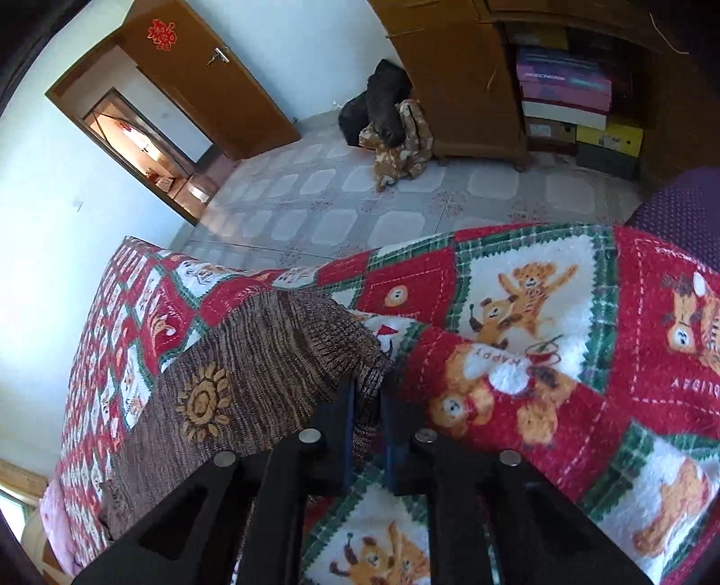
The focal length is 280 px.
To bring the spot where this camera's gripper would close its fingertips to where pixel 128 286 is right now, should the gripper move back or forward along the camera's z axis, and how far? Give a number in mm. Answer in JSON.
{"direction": "forward", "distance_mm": 316}

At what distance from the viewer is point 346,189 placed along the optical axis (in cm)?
117.5

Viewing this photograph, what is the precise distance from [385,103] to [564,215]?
808 mm

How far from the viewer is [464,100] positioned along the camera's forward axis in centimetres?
64.2

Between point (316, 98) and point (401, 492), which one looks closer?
point (401, 492)

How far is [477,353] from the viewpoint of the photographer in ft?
0.38

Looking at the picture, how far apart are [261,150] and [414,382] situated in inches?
98.08

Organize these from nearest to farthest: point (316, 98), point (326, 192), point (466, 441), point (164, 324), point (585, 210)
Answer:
point (466, 441) → point (164, 324) → point (585, 210) → point (326, 192) → point (316, 98)

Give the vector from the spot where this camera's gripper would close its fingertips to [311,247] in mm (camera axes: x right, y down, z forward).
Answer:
(-216, -294, 974)

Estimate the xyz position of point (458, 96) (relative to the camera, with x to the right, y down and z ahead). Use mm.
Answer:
(299, -670, 640)

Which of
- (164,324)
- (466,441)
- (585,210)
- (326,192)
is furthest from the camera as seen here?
(326,192)

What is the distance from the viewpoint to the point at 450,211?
863 millimetres

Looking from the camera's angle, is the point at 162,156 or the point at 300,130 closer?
the point at 300,130

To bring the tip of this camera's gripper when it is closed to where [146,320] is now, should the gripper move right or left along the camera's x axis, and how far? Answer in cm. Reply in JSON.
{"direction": "left", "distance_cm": 30.7}

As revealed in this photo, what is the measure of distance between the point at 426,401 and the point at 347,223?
1034mm

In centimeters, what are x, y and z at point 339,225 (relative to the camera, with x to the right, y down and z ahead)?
(-9.5, -34.3, 108.3)

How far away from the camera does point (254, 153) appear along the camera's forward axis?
6.701ft

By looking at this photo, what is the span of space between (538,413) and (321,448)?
0.08m

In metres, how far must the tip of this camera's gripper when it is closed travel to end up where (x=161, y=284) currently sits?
0.36

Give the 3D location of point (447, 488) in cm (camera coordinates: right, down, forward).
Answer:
(2.0, 4.2, 5.3)

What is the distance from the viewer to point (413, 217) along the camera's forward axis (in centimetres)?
92.4

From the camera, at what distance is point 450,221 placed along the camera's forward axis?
0.85 m

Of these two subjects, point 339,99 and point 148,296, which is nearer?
point 148,296

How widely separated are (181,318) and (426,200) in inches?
35.31

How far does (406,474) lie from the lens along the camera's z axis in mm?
64

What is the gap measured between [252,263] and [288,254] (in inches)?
9.69

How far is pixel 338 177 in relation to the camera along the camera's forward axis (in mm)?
1250
